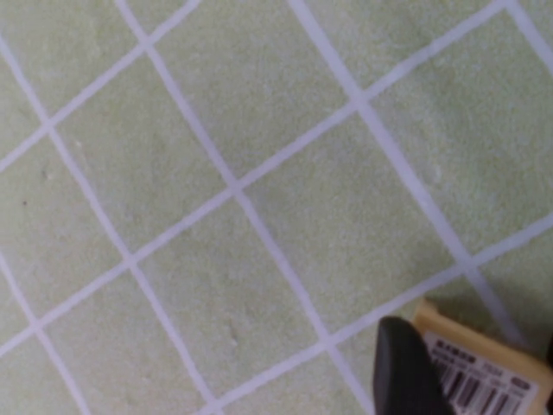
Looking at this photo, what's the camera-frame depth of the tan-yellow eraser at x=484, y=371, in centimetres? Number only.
11.9
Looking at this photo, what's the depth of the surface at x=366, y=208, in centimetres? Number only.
13.6
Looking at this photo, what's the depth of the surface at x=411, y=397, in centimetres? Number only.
8.3
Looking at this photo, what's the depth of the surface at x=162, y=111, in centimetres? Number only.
15.1
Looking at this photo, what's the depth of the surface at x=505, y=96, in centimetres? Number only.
12.5
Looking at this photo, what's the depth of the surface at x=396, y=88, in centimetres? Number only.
13.2
